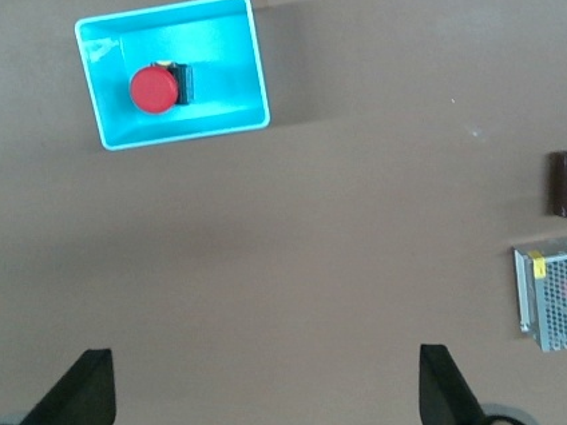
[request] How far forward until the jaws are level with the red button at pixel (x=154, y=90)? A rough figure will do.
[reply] ~10in
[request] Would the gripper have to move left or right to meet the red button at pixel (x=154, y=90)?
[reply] Left
